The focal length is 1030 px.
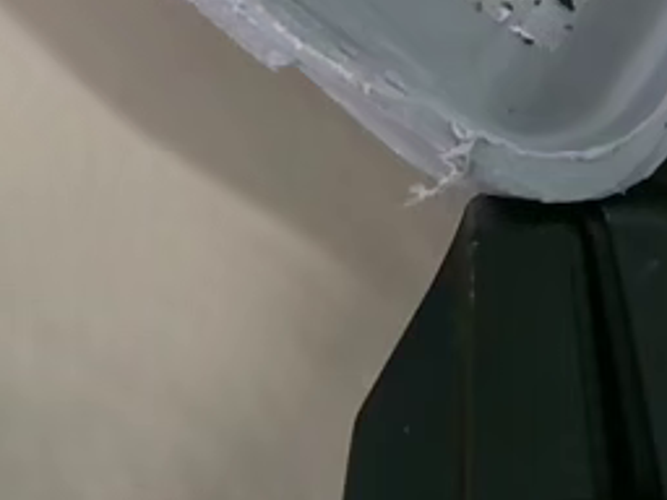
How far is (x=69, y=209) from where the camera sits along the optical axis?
0.09m

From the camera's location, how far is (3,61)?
9.1 cm

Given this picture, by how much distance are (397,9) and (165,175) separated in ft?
0.08

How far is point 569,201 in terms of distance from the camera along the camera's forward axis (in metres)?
0.08

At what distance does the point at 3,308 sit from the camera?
9.0 cm

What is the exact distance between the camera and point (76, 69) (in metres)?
0.09

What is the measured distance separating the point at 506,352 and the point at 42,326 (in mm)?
42

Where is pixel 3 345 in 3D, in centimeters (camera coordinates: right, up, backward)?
(-2.7, -0.7, -9.0)

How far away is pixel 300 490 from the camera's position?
0.315 ft

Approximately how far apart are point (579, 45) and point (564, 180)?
0.02m

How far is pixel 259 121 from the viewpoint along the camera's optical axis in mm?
95

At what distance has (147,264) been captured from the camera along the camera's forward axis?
0.09m

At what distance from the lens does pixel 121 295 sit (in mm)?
93

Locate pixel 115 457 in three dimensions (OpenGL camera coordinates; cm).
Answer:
(-1.8, -1.7, -9.2)

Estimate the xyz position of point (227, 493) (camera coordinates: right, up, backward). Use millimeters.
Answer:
(-9, -21, -95)

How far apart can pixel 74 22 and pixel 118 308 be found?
0.082ft
